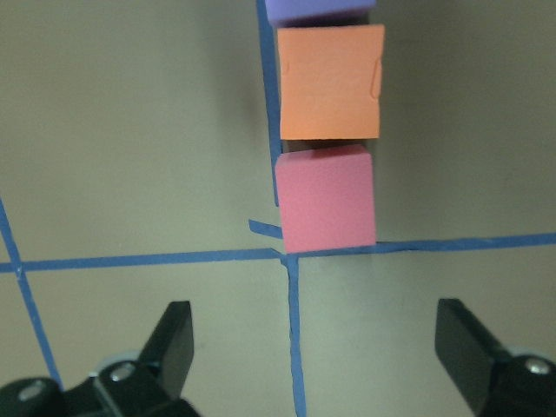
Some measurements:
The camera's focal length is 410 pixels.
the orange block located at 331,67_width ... 6 cm
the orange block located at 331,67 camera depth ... 23 cm
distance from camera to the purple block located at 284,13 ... 22 cm
